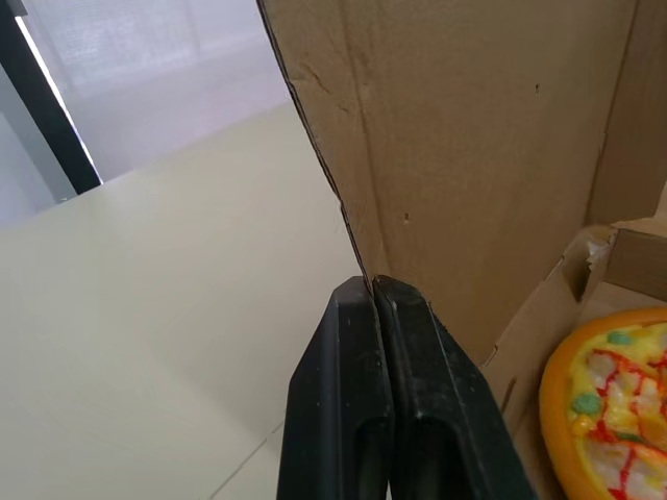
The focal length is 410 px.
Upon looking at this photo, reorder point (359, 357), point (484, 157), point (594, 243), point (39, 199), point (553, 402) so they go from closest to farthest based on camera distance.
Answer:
point (359, 357), point (484, 157), point (553, 402), point (594, 243), point (39, 199)

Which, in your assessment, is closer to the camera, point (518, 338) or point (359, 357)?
point (359, 357)

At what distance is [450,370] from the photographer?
0.06 m

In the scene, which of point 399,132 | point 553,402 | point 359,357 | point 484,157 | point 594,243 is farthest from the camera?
point 594,243

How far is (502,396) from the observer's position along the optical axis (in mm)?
204

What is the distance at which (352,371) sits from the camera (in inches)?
2.50

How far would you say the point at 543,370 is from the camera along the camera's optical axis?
8.53 inches

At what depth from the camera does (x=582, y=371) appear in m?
0.20

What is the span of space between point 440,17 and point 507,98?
0.05m

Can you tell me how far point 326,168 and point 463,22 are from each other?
67 millimetres

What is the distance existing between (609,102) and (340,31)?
206 millimetres

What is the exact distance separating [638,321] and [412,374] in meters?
0.22

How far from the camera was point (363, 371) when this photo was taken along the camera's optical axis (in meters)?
0.06

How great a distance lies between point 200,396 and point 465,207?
0.647 ft

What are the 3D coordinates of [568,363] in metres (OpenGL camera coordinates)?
(0.120, -0.059, -0.209)

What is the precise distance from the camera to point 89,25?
1.968 ft

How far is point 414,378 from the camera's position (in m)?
0.06

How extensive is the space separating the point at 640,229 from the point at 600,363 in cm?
10.5

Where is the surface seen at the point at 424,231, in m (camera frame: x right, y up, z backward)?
(0.027, 0.006, -0.126)

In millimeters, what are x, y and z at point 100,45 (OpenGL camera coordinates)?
(-362, 315, -620)

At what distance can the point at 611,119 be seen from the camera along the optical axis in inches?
8.89

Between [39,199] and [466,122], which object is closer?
[466,122]

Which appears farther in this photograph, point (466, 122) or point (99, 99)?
point (99, 99)
